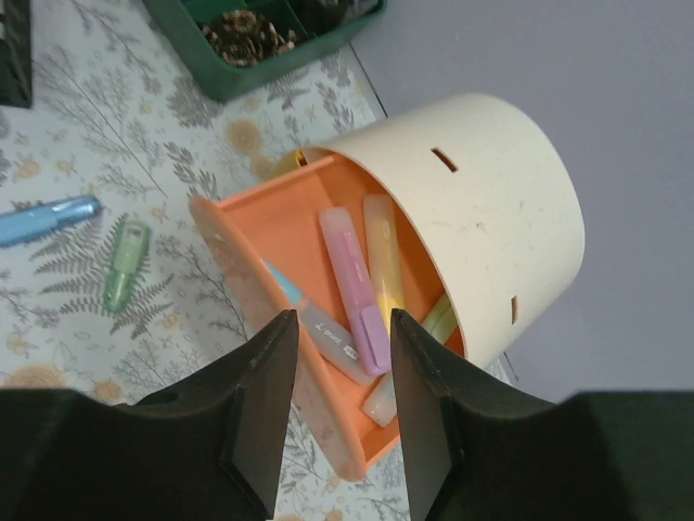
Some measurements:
Q1. The gripper must shift which way to line up with the pink highlighter at 364,317, left or right?
A1. Right

Q2. Do we move right or left to line up with the blue-capped highlighter at 25,225?
A2. Left

Q3. Give the along-axis distance from the fingertip plane to the yellow highlighter at 380,212. Use cm.
A3. 15.0 centimetres

Q4. How far ahead, along the approach direction, is the blue-capped highlighter at 25,225 from the gripper fingers in cm?
A4. 17.3 centimetres

Q5. Distance from the jaw tips to the pink highlighter at 364,317 along the approach axis in cm?
A5. 7.3 centimetres

Q6. If you want to line up with the yellow highlighter at 380,212, is it a left or a right move?
A6. Right

